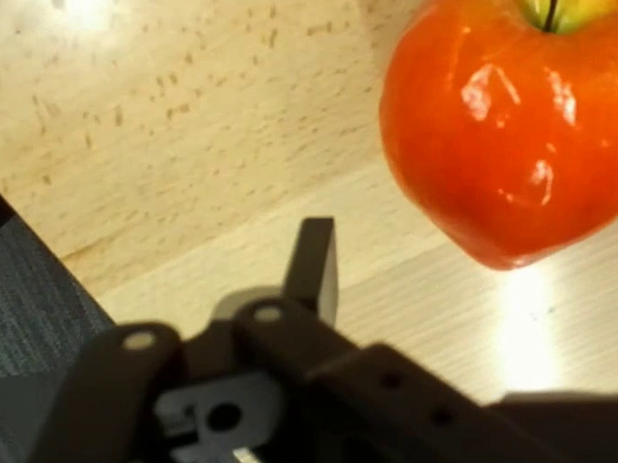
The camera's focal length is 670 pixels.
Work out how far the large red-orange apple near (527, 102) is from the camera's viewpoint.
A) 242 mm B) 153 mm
B
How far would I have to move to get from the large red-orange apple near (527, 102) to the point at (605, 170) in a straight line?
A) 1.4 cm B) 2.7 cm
B
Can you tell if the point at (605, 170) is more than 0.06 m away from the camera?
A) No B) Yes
B
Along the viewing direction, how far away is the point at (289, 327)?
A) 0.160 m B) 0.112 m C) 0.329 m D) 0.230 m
B
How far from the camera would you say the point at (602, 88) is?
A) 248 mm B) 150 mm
B
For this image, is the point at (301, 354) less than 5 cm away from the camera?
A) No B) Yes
A
